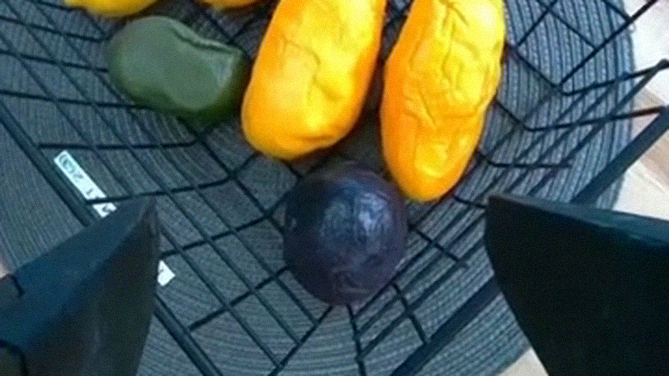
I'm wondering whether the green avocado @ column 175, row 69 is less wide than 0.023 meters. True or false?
false
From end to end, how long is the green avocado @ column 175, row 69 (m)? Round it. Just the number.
0.07
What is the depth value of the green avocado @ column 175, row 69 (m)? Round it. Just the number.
0.30
